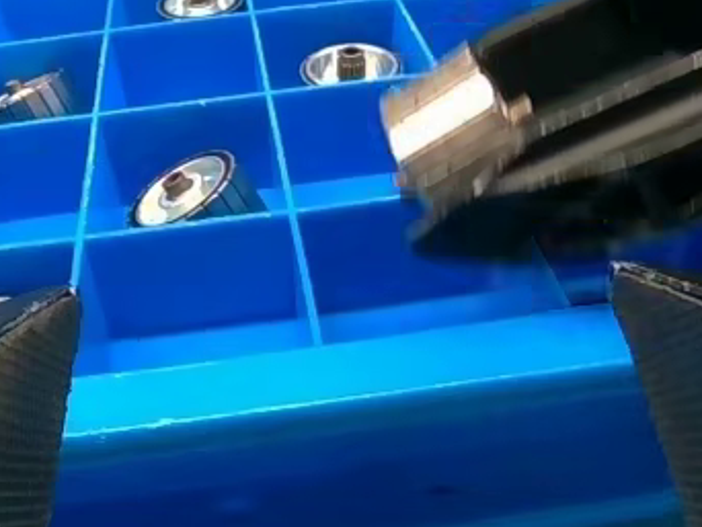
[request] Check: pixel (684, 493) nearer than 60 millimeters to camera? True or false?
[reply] false
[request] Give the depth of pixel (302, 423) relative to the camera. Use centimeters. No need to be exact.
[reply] 13 centimeters
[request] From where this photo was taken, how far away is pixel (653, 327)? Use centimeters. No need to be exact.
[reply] 10 centimeters
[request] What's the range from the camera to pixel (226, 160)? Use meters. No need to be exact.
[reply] 0.23 meters
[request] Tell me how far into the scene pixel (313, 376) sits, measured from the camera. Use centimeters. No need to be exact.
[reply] 13 centimeters
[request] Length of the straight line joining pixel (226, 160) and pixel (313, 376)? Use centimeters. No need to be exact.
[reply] 12 centimeters
